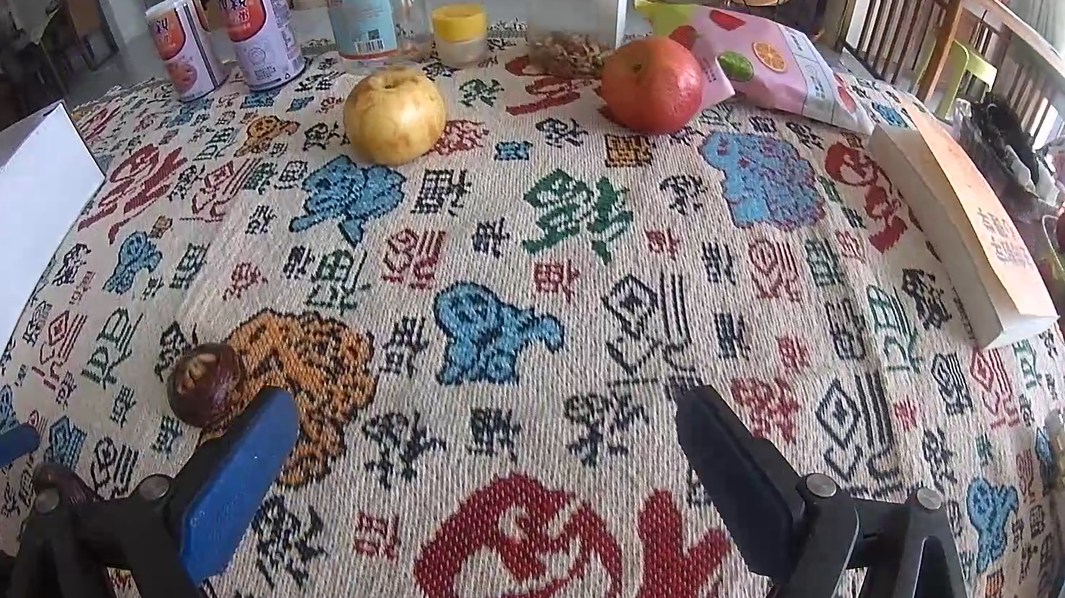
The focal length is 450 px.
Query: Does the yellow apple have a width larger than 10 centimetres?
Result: No
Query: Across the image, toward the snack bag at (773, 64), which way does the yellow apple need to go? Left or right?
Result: right
